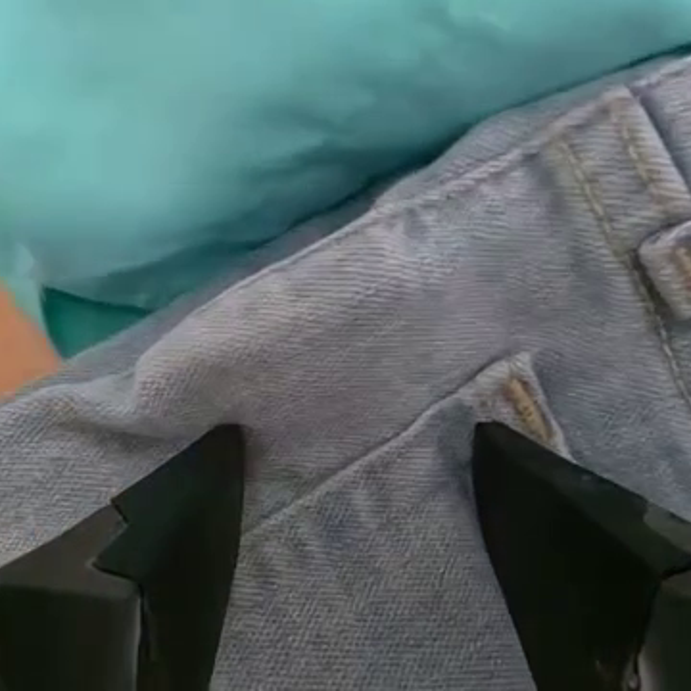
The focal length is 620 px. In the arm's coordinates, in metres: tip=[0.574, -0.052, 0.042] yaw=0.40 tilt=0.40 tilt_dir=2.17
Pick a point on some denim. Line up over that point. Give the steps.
Denim: pixel (448, 288)
Spot straight below the gripper: (360, 456)
Gap right in the image ≈ 0.014 m
Gap up in the image ≈ 0.029 m
Image right, in the arm's axes = (cos(yaw), sin(yaw)) = (cos(0.40), sin(0.40)) = (0.921, 0.389)
Image up, in the arm's axes = (-sin(yaw), cos(yaw)) = (-0.389, 0.921)
Move = gap right × image right + gap up × image up = 0.014 × (0.921, 0.389) + 0.029 × (-0.389, 0.921) = (0.002, 0.032) m
Goal = tip + move = (0.574, -0.052) + (0.002, 0.032) = (0.576, -0.020) m
Length of the move = √(0.002² + 0.032²) = 0.032 m
Already lined up (within 0.02 m)? 0.032 ≥ 0.02, so no
